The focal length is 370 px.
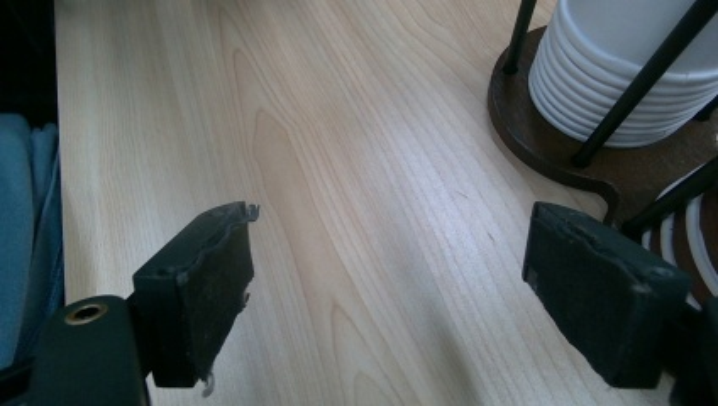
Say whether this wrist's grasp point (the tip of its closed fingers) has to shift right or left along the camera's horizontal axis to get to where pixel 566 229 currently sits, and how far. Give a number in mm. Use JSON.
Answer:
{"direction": "right", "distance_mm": 37}

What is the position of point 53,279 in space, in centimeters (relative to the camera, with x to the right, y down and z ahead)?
(-15.8, 4.0, 18.9)

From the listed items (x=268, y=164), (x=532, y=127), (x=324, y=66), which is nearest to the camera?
(x=532, y=127)

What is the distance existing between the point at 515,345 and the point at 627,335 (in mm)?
97

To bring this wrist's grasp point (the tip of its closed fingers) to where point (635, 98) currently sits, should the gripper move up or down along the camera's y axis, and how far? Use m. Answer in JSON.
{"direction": "up", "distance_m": 0.046}

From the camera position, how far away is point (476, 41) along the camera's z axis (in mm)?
227

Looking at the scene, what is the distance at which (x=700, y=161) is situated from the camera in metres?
0.166

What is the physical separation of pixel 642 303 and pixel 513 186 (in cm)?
12.8

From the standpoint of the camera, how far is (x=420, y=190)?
0.188m

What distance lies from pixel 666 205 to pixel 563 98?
0.063 meters

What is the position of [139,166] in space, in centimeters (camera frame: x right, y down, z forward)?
(-12.8, -2.2, 21.6)

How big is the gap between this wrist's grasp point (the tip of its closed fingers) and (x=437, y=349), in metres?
0.073

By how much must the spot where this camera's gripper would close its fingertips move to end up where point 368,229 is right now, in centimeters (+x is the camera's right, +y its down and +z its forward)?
(-0.3, 0.4, 7.0)

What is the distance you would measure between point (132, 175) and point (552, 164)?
227 mm

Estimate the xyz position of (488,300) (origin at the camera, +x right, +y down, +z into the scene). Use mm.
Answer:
(58, 42, 161)

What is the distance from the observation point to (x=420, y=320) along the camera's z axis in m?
0.161

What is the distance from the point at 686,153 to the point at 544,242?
137mm

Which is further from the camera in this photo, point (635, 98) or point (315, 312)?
point (315, 312)

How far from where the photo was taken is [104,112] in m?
0.238

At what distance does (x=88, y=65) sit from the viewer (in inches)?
10.23

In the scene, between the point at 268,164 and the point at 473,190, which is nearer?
the point at 473,190

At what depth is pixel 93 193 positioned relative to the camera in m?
0.211

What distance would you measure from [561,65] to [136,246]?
225 mm

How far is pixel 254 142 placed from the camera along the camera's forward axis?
0.213 meters

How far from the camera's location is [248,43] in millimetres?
250

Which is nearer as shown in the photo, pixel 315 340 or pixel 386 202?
pixel 315 340

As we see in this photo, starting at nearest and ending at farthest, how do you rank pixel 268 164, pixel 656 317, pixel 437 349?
pixel 656 317
pixel 437 349
pixel 268 164
